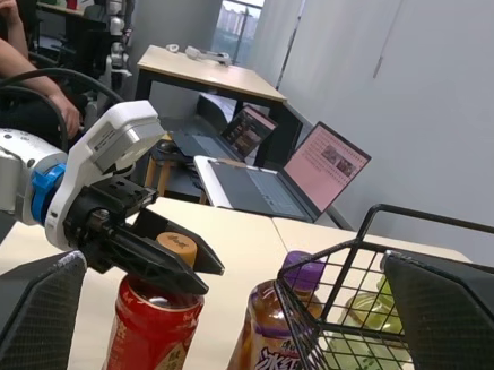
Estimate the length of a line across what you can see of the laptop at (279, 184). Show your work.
True span ~ 34.4 cm
Opposite edges: (230, 202), (366, 154)
Span in the image = sqrt((366 - 230)**2 + (202 - 154)**2) = 144 px
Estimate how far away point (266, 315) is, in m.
0.30
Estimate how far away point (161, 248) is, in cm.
27.0
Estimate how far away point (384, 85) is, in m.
1.22
